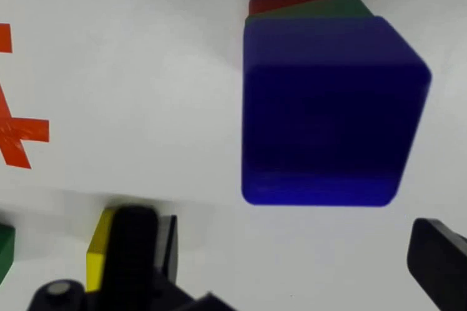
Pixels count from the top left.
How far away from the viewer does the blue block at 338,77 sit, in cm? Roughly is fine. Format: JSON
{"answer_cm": 12}
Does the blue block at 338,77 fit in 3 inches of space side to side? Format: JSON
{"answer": true}
